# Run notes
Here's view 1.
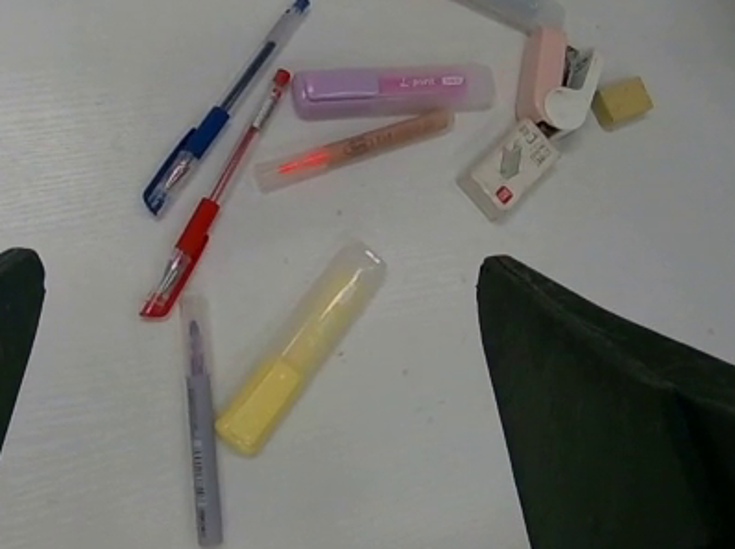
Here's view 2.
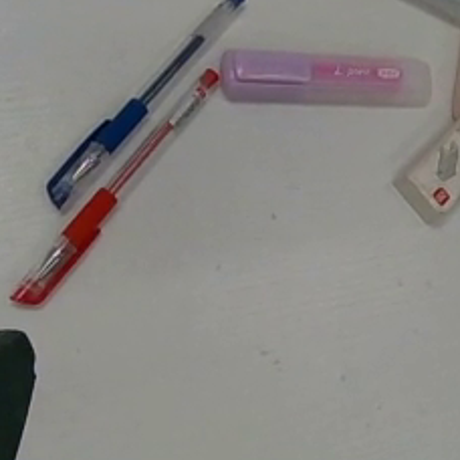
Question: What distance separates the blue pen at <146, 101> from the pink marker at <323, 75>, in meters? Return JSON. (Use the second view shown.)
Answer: {"result_m": 0.092}

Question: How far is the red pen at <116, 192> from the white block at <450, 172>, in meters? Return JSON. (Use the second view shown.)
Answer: {"result_m": 0.176}

